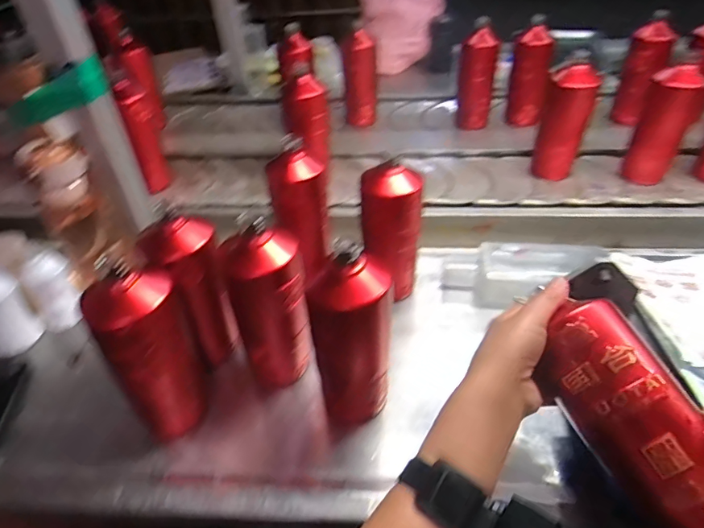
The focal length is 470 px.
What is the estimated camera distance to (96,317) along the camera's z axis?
414 millimetres

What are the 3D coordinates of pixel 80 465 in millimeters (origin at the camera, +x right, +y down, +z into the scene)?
(-282, 210, 489)

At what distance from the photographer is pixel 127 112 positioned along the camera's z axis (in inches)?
30.76

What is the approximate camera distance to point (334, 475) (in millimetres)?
466

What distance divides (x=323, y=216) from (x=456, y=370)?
0.886ft

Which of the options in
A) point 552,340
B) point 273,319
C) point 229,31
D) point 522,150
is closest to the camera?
point 552,340

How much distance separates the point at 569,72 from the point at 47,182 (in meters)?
0.793

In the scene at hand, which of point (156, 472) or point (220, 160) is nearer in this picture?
point (156, 472)

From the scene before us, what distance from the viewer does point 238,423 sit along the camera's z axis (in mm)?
575

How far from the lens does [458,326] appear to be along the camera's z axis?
0.626 m

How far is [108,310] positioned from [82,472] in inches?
7.63

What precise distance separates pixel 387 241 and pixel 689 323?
1.335 feet

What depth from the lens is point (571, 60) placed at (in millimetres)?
761

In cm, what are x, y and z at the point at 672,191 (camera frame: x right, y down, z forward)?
(56.9, -12.8, 83.4)

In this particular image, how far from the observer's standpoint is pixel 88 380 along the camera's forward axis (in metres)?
0.564

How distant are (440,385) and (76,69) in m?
0.589

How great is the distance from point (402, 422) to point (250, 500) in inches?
8.46

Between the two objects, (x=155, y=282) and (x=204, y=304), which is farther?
(x=204, y=304)

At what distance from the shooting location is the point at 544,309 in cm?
38.5

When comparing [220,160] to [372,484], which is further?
[220,160]

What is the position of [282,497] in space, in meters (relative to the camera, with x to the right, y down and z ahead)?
(-0.066, 0.222, 0.449)

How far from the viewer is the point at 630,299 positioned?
0.609 meters

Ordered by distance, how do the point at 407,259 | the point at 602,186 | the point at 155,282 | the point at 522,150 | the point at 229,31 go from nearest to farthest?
the point at 155,282 < the point at 407,259 < the point at 602,186 < the point at 522,150 < the point at 229,31
